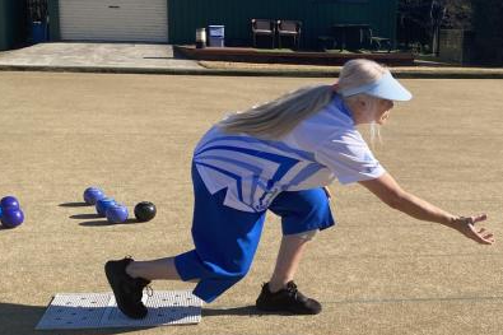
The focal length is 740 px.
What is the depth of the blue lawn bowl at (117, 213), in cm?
539.5
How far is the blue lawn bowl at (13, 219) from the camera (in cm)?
521.1
